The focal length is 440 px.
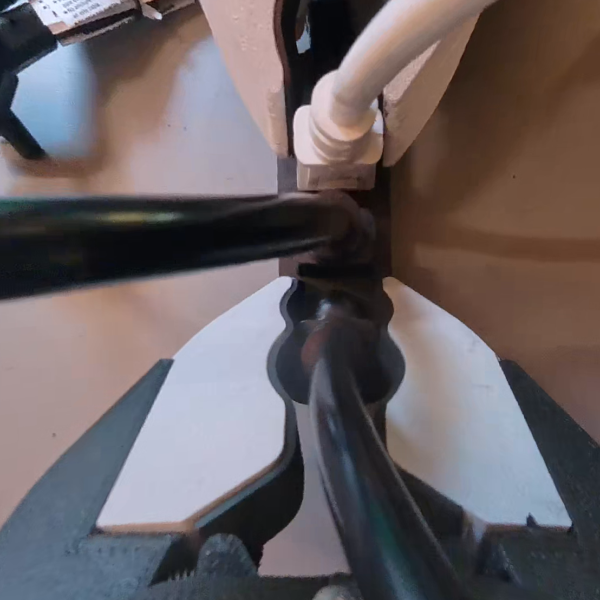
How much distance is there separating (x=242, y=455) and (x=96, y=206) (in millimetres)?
47

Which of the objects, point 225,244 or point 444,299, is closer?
point 225,244

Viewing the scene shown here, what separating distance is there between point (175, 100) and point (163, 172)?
0.028m

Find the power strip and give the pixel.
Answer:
(379, 256)

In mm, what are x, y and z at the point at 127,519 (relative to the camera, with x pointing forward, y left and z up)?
(65, 25, -32)

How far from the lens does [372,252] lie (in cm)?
11.4

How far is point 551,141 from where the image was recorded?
16.5cm

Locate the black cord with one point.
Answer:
[43, 246]

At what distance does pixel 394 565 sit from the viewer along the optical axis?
0.045 metres

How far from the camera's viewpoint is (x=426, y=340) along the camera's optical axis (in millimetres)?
98

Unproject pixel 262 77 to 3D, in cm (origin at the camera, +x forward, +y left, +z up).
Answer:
(11.3, 0.9, 5.6)

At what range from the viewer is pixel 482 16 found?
16.8 cm

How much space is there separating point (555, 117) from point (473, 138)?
3.3 cm

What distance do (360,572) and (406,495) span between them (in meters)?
0.011

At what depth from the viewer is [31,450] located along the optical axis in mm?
179

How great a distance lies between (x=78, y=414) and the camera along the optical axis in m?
0.178

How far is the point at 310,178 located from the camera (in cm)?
11.7
